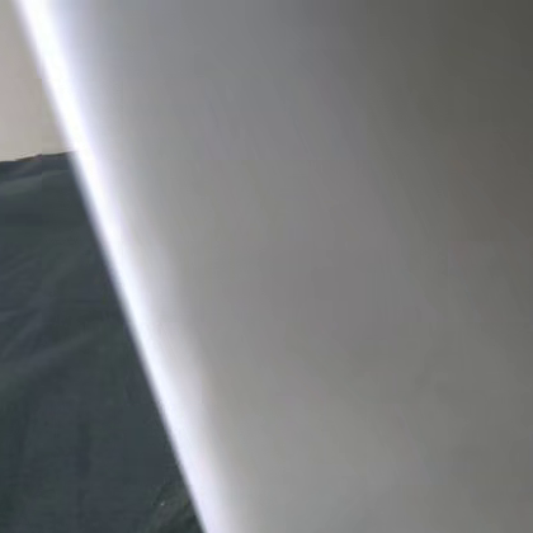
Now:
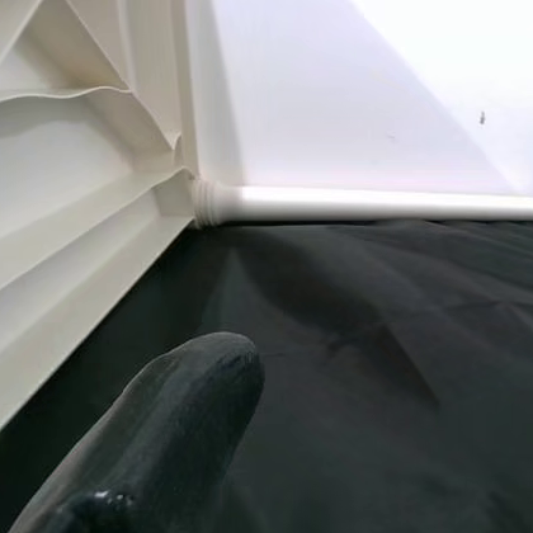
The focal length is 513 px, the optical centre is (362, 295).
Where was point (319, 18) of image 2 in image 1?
out of view
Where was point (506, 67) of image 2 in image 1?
out of view
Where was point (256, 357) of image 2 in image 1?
on the gripper
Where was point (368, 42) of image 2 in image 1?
out of view
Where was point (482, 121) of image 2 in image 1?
out of view
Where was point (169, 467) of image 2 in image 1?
on the gripper
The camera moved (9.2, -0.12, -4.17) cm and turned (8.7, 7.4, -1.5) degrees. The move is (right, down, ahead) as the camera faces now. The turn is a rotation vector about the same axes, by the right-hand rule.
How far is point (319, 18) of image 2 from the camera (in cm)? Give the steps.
Same point in image 1: out of view, so can't triangulate
Depth by eye: about 51.8 cm
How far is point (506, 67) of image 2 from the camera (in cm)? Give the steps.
Same point in image 1: out of view, so can't triangulate
Depth by eye: about 55.4 cm
